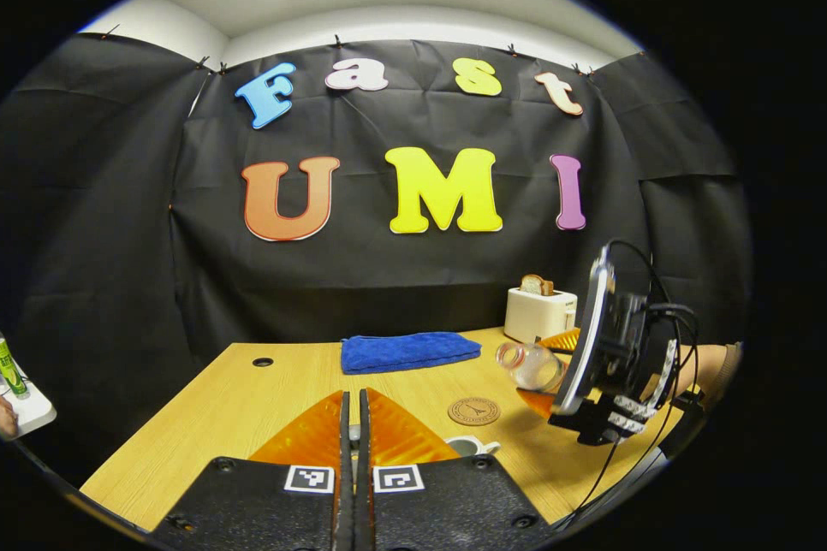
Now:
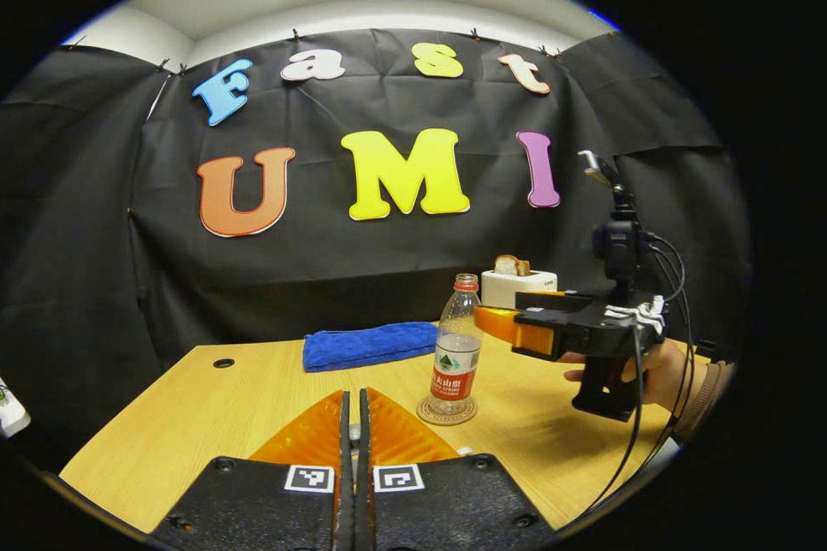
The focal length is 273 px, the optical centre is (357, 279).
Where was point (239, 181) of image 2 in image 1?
[284, 187]
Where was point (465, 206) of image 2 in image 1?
[498, 226]
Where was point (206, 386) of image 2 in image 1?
[246, 384]
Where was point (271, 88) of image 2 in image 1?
[316, 95]
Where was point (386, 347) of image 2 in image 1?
[419, 355]
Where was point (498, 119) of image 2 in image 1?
[533, 140]
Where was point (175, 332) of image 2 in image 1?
[212, 330]
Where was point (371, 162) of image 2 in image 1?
[413, 177]
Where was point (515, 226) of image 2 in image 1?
[543, 247]
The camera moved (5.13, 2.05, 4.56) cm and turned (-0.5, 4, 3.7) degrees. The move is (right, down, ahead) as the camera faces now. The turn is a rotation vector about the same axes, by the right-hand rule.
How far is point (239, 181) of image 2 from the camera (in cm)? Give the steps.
Match in image 1: (284, 187)
Lens distortion: too large to triangulate
Depth ≈ 70.3 cm
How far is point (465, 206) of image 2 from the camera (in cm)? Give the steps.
Match in image 1: (498, 226)
Lens distortion: too large to triangulate
Depth ≈ 70.5 cm
